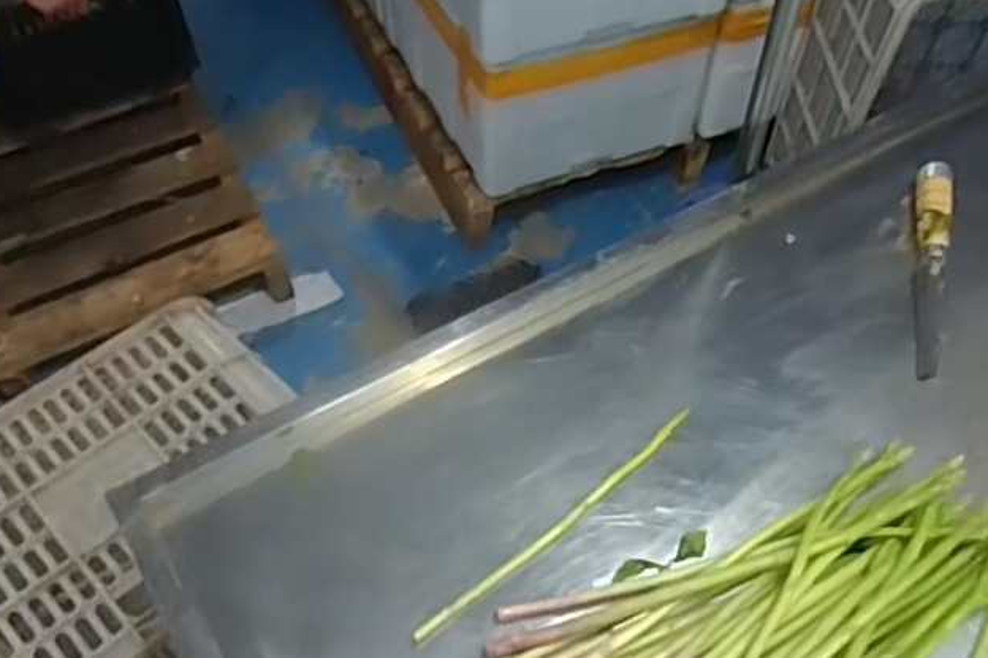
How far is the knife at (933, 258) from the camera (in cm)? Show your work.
Edge pixels: (934, 161), (921, 381)
Real size across the line of sight ≈ 17.4 cm
Size in pixels = √((934 - 921)² + (381 - 161)²) = 220 px
Focal length ≈ 900 px
Depth = focal length × real size / size in pixels = 900 × 17.4 / 220 = 71.2 cm
